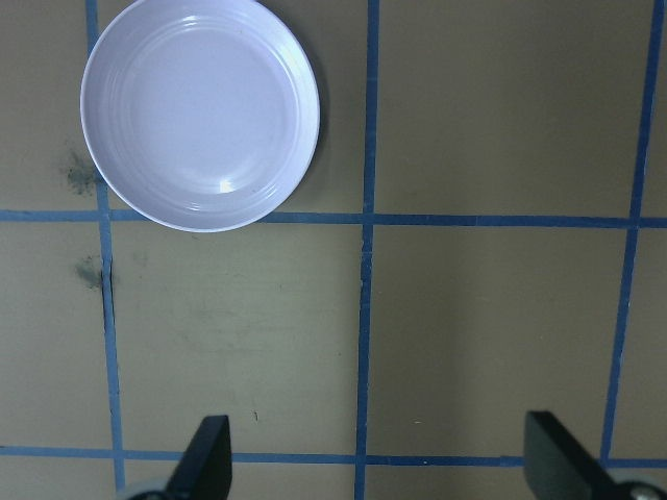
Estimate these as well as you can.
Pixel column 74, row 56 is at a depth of 41.4 centimetres.
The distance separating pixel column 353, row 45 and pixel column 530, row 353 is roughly 32.3 centimetres.
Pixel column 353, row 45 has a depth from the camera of 41.1 centimetres.
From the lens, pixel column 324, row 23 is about 40.8 centimetres away.
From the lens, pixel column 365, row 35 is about 41.0 centimetres away.
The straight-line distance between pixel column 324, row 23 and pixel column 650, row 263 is 36.2 centimetres.
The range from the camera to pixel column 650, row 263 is 43.9 centimetres.
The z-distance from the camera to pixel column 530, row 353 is 45.4 centimetres.
